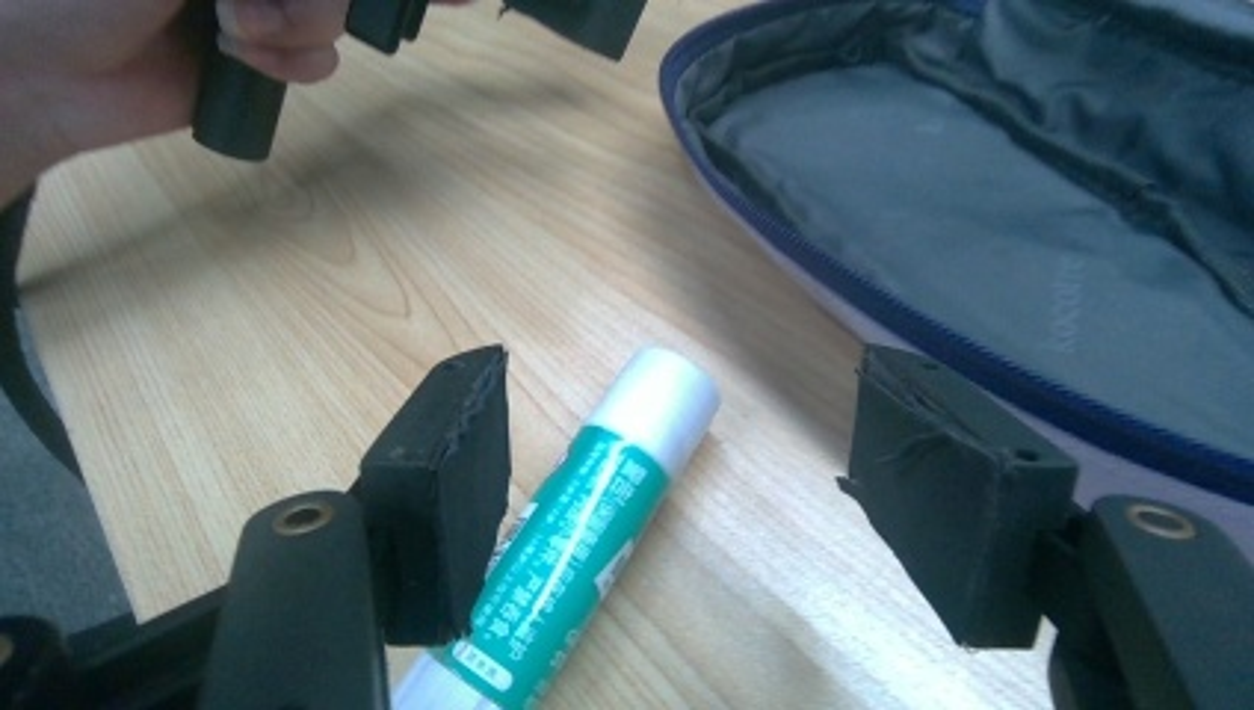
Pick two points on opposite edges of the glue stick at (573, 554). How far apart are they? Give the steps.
True span ~ 2.5 cm
Endpoints: (518, 516), (613, 582)
Apparent span = sqrt((613 - 518)**2 + (582 - 516)**2) = 116 px
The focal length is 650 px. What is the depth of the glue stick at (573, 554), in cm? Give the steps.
Depth = focal length * true span / apparent span = 650 * 2.5 / 116 = 14.0 cm
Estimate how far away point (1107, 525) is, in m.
0.063
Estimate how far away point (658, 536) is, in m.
0.152
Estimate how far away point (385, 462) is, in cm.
6.7
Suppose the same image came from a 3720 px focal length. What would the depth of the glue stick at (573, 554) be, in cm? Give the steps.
Depth = focal length * true span / apparent span = 3720 * 2.5 / 116 = 80.2 cm
